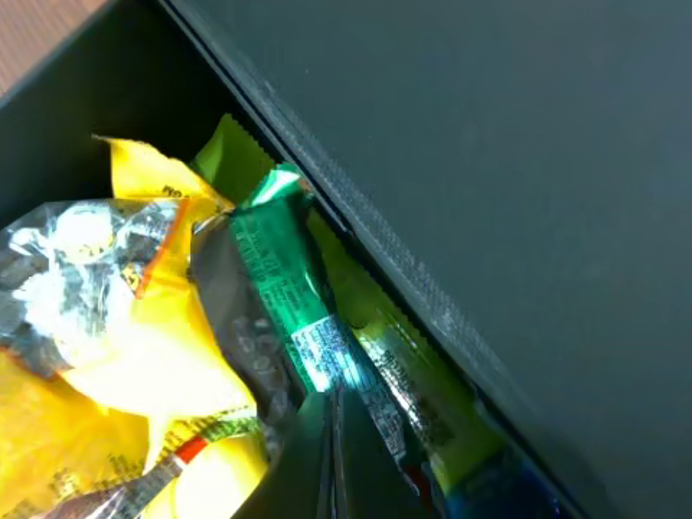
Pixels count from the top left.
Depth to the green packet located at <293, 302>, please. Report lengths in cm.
Around 10.2 cm.

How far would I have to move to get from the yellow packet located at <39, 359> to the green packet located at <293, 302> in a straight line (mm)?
Around 68 mm.

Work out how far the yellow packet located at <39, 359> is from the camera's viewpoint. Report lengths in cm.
Around 11.3 cm.

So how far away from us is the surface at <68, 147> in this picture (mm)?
Around 130 mm.

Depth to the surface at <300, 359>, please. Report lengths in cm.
Around 9.9 cm.

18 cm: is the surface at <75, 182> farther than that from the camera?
No.

